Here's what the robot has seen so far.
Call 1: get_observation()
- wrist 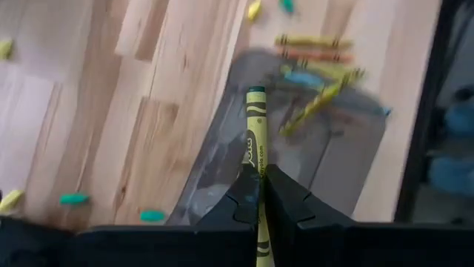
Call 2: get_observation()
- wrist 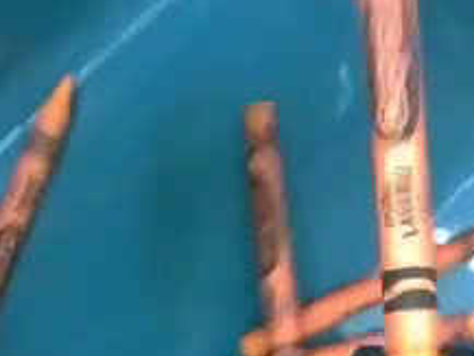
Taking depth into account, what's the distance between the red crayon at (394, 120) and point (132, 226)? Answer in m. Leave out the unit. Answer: 0.114
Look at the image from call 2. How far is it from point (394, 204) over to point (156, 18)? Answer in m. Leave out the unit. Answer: 0.131
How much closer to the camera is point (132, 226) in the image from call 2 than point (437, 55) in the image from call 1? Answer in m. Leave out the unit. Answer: 0.080
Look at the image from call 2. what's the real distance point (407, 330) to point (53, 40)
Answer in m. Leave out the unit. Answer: 0.146
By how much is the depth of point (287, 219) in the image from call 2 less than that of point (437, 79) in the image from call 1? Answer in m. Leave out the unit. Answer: 0.086
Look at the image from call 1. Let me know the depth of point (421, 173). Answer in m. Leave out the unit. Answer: 0.281
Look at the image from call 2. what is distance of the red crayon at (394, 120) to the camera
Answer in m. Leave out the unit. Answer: 0.108
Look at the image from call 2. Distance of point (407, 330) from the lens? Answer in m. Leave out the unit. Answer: 0.096
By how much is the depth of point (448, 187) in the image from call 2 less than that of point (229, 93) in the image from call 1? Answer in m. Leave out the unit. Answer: 0.072
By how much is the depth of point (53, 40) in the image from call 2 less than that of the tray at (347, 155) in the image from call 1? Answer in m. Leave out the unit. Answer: 0.070
